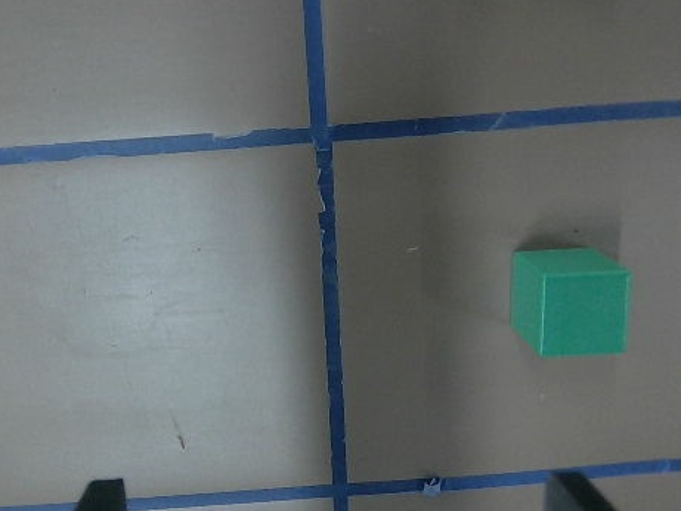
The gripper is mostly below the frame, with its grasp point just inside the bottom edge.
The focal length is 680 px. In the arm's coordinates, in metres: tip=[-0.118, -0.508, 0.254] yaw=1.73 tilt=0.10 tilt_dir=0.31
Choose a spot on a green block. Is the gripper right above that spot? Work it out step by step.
Green block: at (570, 293)
Spot straight below the gripper: (293, 247)
Offset right in the image ≈ 0.150 m
Offset up in the image ≈ -0.019 m
Image right, in the arm's axes = (cos(yaw), sin(yaw)) = (cos(1.73), sin(1.73)) = (-0.159, 0.987)
Image up, in the arm's axes = (-sin(yaw), cos(yaw)) = (-0.987, -0.159)
Move = offset right × image right + offset up × image up = 0.150 × (-0.159, 0.987) + (-0.019) × (-0.987, -0.159) = (-0.005, 0.151) m
New position = tip + move = (-0.118, -0.508) + (-0.005, 0.151) = (-0.123, -0.357) m
Length of the move = √((-0.005)² + 0.151²) = 0.151 m
Lined up (within 0.02 m)? 0.151 ≥ 0.02, so no
